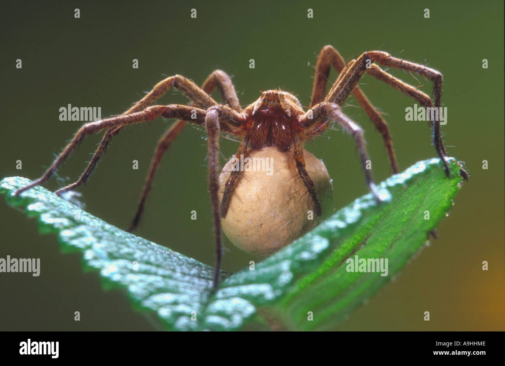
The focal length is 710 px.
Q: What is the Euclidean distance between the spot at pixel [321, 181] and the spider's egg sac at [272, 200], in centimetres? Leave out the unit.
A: 0.5
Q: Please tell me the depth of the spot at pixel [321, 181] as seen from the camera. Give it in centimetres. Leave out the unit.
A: 5.5
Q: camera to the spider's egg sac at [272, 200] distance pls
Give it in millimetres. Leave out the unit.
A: 53
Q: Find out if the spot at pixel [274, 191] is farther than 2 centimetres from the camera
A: yes
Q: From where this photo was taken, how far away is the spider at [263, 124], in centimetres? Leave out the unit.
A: 5.7
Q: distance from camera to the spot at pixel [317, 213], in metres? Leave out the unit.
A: 0.054
